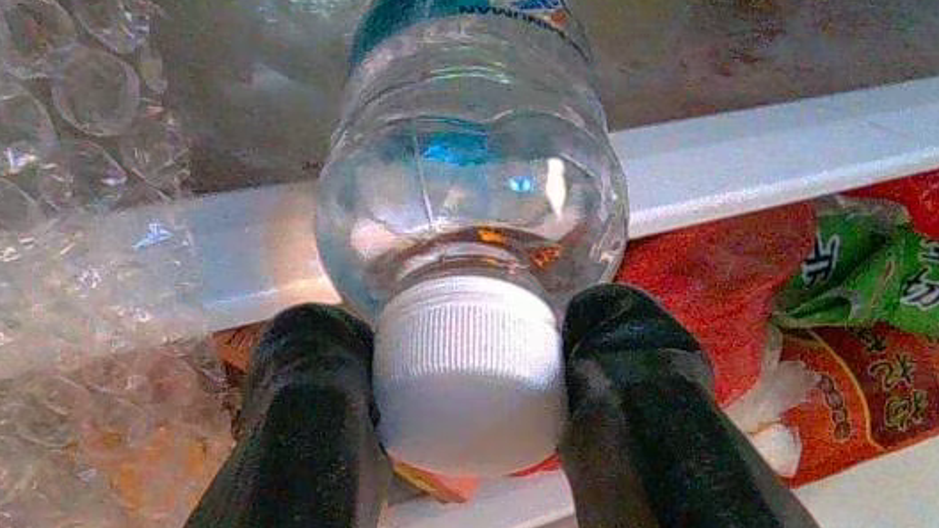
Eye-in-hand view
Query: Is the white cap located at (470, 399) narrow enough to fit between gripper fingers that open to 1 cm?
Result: nope
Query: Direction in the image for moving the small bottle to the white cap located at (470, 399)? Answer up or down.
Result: down
